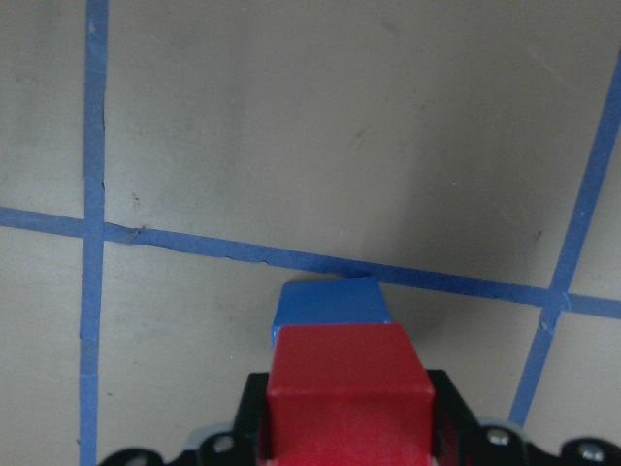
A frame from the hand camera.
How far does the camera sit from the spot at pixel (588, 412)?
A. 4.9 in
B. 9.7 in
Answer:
B.
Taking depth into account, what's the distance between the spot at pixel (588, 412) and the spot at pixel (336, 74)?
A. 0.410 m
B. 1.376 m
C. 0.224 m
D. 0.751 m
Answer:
C.
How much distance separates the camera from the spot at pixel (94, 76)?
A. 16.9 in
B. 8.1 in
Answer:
B.
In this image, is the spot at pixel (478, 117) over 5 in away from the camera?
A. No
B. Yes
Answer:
B.
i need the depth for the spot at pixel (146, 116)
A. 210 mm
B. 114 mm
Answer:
A.
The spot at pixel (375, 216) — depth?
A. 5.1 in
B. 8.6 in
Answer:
B.
